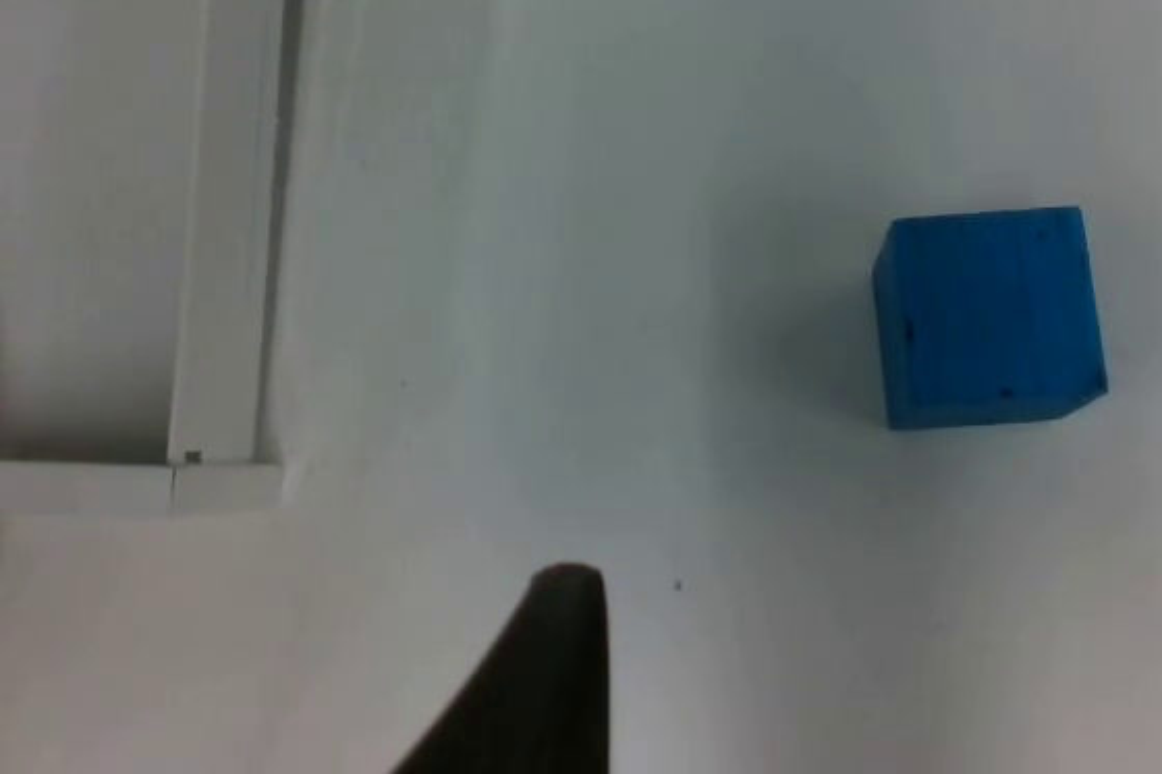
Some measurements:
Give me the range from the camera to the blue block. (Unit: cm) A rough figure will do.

roughly 32 cm

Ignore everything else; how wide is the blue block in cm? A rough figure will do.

roughly 6 cm

